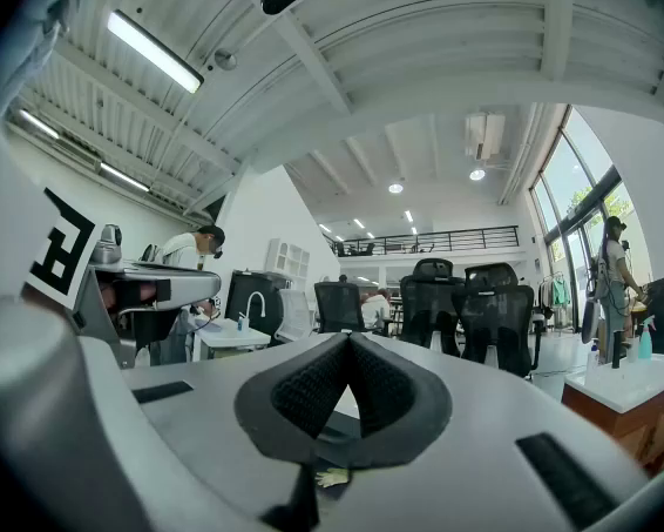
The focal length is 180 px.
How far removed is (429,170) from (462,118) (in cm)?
209.4

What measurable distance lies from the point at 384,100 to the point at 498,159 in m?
4.922

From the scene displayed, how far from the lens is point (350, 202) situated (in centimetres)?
685.7

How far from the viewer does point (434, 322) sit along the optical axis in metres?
1.122

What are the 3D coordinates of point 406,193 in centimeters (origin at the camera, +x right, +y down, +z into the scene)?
(264.3, -258.0, 564.7)

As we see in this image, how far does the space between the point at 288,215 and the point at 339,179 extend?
11.001 feet

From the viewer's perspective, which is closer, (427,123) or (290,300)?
(290,300)

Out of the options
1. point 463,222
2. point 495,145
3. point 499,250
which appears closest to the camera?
point 495,145

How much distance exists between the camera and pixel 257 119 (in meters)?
1.552

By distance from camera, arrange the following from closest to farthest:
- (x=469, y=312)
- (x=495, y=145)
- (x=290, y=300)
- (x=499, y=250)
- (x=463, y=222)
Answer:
(x=469, y=312) → (x=290, y=300) → (x=495, y=145) → (x=499, y=250) → (x=463, y=222)

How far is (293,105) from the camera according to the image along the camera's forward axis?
1360 mm

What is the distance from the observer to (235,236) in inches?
78.80

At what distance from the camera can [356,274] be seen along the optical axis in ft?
21.302

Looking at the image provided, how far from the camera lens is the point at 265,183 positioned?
10.554 feet

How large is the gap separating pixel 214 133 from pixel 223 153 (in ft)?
1.213

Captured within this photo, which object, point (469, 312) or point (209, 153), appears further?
point (209, 153)

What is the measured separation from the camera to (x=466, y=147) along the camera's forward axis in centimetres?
325.5

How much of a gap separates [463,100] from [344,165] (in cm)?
529.0

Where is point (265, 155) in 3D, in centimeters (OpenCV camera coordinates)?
(-86.2, -136.0, 193.2)

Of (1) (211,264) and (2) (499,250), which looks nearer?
(1) (211,264)

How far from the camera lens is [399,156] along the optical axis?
4653 millimetres

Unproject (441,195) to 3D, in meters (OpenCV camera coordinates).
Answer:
(3.695, -2.340, 5.030)

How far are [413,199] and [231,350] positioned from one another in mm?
6412
